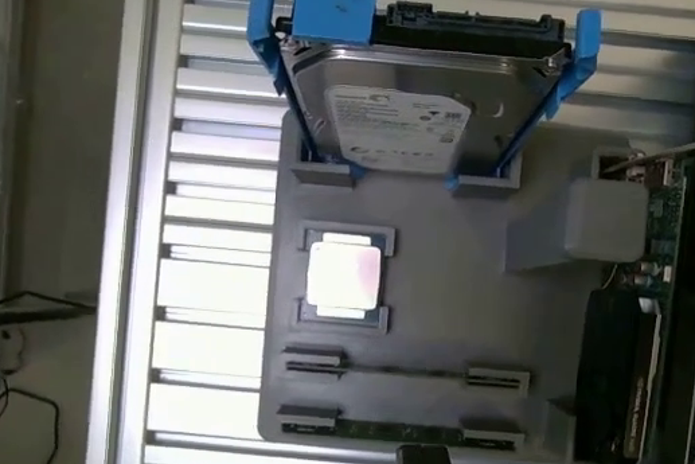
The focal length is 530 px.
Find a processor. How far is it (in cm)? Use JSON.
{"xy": [343, 273], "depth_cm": 31.3}
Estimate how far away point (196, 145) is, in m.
0.334
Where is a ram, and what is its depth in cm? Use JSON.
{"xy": [403, 432], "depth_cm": 32.2}
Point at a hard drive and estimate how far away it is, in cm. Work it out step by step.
Location: (403, 105)
Edges: (267, 68), (563, 99)
Apparent size = sqrt((563 - 267)^2 + (99 - 68)^2) = 298 px
Physical size ≈ 11.1 cm
Depth = focal length * physical size / apparent size = 530 * 11.1 / 298 = 19.7 cm
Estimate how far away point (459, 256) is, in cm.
32.6
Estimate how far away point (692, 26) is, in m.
0.327
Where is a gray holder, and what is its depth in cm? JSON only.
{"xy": [412, 279], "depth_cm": 32.6}
